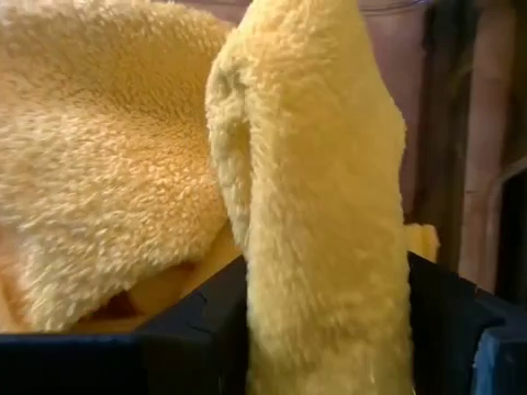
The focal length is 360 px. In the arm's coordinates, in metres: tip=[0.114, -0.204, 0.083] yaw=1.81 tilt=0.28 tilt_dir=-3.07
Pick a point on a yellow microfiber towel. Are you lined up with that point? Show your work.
Yellow microfiber towel: at (314, 339)
Going straight down, the gripper lands at: (329, 259)
Gap right in the image ~ -0.008 m
Gap up in the image ~ -0.007 m
Image right, in the arm's axes = (cos(yaw), sin(yaw)) = (cos(1.81), sin(1.81)) = (-0.237, 0.972)
Image up, in the arm's axes = (-sin(yaw), cos(yaw)) = (-0.972, -0.237)
Move = gap right * image right + gap up * image up = -0.008 * (-0.237, 0.972) + (-0.007) * (-0.972, -0.237) = (0.009, -0.006) m
Target = tip + move = (0.114, -0.204) + (0.009, -0.006) = (0.123, -0.210) m
Distance to move = sqrt(0.009**2 + (-0.006)**2) = 0.011 m
Lined up (within 0.02 m)? 0.011 < 0.02, so yes
